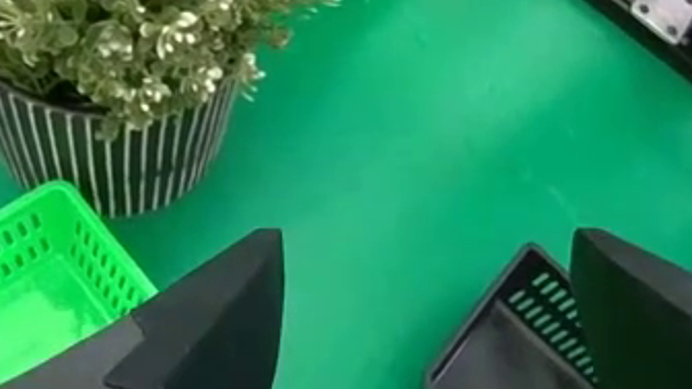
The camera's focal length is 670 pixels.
distance from the surface at (690, 89) to the surface at (482, 348) is roughly 32.4 cm
Between the surface at (581, 287) and the surface at (174, 31), the more distant from the lens is the surface at (174, 31).
Seen from the camera, of the surface at (482, 348) and the surface at (590, 243) the further one is the surface at (482, 348).
Measured from the camera, the closer of the surface at (690, 89) and the surface at (410, 336) is the surface at (410, 336).
The range from the camera to the surface at (25, 320) is 34.4 cm.
